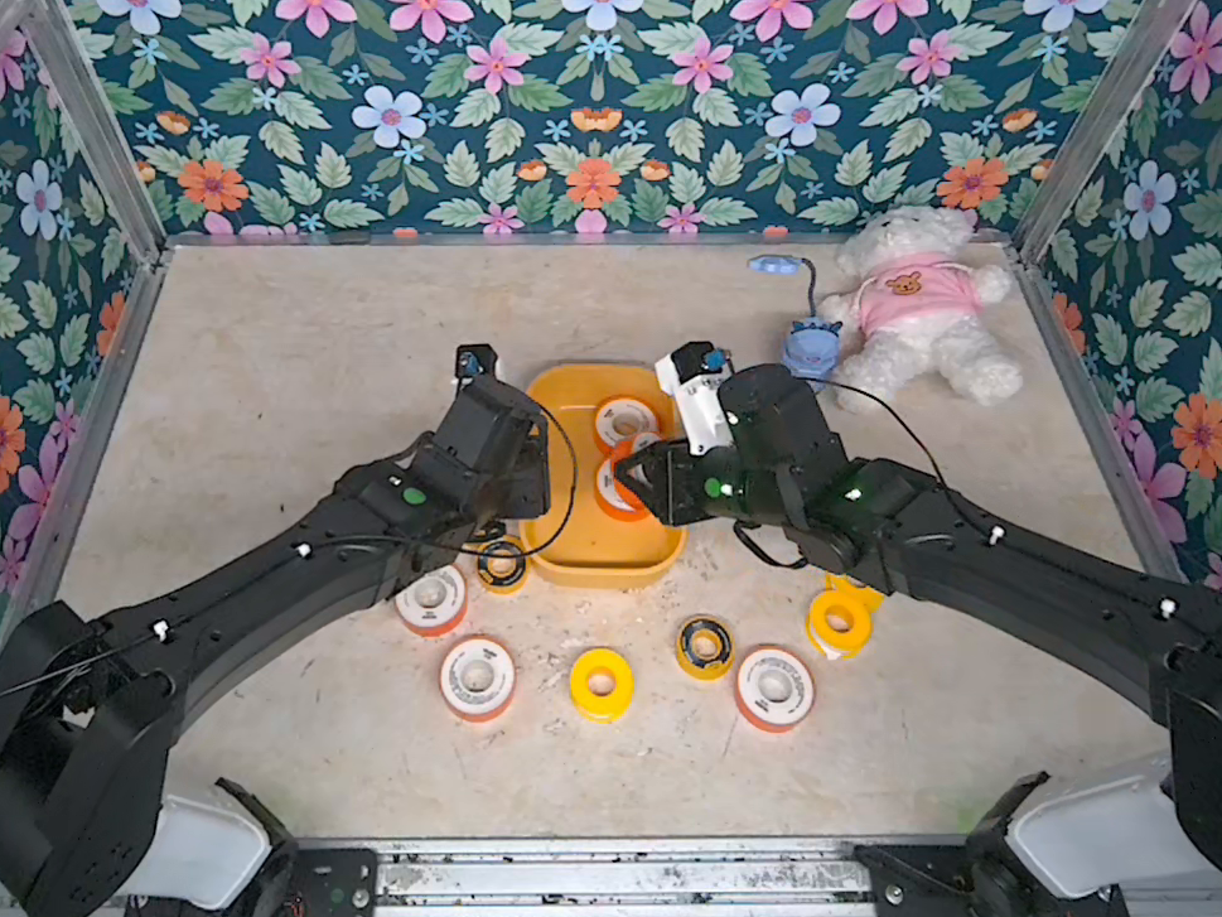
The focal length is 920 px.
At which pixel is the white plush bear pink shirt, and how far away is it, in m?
(913, 299), 1.052 m
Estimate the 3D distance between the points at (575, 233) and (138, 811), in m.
0.924
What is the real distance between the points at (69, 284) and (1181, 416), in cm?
125.6
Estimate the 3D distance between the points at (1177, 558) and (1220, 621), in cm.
64.2
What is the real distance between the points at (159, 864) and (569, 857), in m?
0.372
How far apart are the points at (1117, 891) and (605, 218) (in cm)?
86.5
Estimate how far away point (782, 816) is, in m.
0.797
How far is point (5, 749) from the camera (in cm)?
45.3
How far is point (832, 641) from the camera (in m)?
0.876
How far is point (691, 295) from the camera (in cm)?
117.6
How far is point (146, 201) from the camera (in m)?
1.211
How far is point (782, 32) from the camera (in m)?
1.037
